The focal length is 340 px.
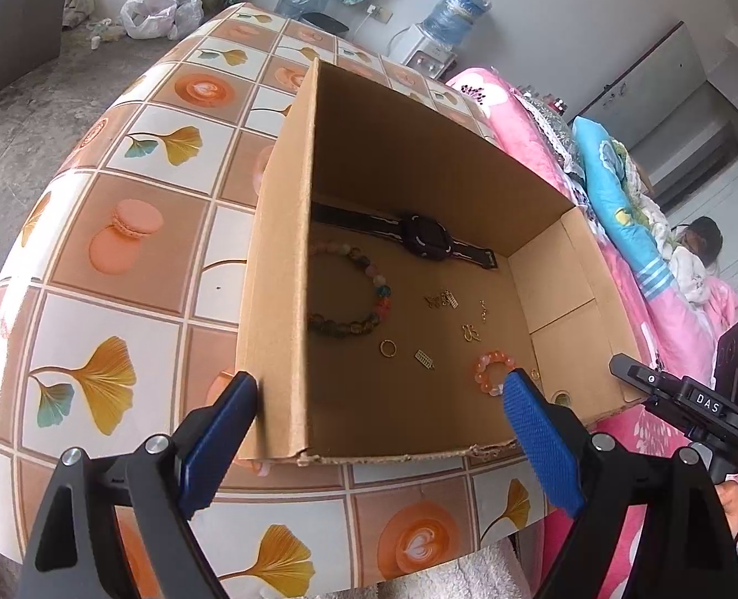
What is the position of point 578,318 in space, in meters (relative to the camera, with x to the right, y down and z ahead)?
(0.209, 0.021, 0.295)

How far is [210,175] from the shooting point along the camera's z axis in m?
0.231

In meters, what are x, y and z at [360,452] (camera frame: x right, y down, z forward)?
(-0.006, 0.097, 0.200)

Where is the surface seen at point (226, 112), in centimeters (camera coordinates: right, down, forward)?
(-13.8, -17.7, 26.9)

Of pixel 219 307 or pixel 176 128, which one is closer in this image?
pixel 219 307

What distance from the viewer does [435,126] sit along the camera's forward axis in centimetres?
22.9

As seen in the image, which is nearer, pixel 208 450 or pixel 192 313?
pixel 208 450

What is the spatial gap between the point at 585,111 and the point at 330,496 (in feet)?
9.631

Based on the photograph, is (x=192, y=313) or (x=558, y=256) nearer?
(x=192, y=313)

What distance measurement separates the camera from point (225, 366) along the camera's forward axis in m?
0.182

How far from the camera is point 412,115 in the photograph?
21.9 centimetres

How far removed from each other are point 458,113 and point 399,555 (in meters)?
0.670

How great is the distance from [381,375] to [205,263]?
5.55 inches

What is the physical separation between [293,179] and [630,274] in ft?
2.652

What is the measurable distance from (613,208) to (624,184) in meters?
0.287

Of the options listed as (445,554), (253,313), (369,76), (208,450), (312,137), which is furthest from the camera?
(369,76)

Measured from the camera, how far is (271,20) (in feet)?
1.373

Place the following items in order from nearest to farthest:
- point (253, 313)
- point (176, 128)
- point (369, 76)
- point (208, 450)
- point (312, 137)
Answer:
point (208, 450)
point (312, 137)
point (253, 313)
point (176, 128)
point (369, 76)

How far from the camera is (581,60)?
1.613 meters

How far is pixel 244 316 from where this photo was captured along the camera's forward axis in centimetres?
18.0

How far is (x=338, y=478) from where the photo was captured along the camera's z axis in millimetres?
184

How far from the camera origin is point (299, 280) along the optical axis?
0.105 meters

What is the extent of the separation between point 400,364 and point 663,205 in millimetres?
3850
